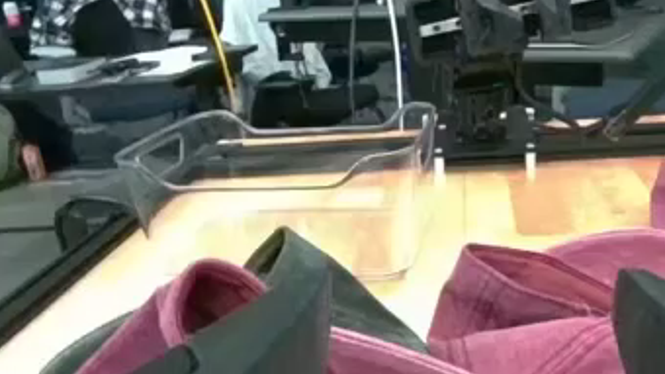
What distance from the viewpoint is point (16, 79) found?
251.3cm

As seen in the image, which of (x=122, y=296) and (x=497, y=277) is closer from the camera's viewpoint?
(x=497, y=277)

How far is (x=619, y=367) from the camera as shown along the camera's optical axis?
12.77 inches

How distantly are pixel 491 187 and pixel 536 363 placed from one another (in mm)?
376

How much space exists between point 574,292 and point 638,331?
1.025 feet

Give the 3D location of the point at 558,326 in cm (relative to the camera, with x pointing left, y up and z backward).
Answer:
(-13.0, -8.0, -35.0)

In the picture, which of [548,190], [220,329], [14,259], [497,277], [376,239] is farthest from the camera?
[14,259]

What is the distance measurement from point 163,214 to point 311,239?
141 millimetres

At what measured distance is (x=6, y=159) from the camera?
4606mm

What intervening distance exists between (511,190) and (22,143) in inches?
183.78

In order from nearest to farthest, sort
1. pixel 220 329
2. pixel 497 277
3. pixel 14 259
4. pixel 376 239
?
pixel 220 329, pixel 497 277, pixel 376 239, pixel 14 259

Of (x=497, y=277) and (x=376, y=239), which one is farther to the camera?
(x=376, y=239)

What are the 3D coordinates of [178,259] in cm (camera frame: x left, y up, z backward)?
(13.4, -6.4, -58.8)

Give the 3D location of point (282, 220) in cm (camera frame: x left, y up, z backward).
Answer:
(3.8, -2.7, -51.7)

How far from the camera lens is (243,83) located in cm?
296.9

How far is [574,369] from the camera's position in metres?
0.330

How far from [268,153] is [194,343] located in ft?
2.250

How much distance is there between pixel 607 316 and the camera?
1.217 ft

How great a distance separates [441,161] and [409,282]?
0.286m

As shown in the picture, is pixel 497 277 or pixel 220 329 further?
pixel 497 277

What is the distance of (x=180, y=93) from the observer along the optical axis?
8.101ft

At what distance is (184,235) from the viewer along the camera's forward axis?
22.53 inches

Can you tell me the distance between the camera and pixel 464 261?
40.3cm
